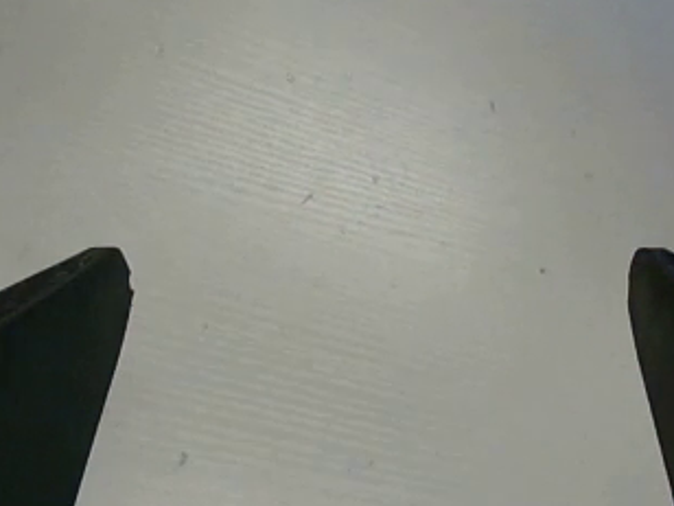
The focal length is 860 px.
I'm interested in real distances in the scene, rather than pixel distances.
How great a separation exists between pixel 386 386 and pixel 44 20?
0.582 feet

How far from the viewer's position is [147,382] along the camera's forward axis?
298mm

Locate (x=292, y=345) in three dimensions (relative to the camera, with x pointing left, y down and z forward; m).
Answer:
(0.015, 0.033, 0.318)

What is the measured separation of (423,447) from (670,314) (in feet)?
0.737

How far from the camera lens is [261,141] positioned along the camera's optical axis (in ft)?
1.027

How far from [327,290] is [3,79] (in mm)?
131

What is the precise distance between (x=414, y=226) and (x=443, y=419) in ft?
0.251

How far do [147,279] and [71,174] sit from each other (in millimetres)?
43

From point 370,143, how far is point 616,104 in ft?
0.412

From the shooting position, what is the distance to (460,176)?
13.59 inches

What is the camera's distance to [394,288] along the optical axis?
0.333 metres

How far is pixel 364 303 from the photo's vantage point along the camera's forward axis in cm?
32.8

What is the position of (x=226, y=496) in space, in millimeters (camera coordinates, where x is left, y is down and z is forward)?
(37, 83, 309)

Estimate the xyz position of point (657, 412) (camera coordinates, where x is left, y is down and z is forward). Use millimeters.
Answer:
(-50, 25, 133)

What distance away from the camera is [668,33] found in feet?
1.278

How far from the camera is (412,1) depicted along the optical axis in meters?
0.337

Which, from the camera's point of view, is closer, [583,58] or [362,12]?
[362,12]

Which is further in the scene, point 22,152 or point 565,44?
point 565,44

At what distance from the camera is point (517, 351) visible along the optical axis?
0.355 m

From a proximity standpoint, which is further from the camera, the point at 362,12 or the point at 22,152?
the point at 362,12

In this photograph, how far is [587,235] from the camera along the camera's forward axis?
1.214ft

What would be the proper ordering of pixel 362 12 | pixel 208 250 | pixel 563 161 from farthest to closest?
1. pixel 563 161
2. pixel 362 12
3. pixel 208 250

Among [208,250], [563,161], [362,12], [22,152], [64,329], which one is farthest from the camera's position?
[563,161]
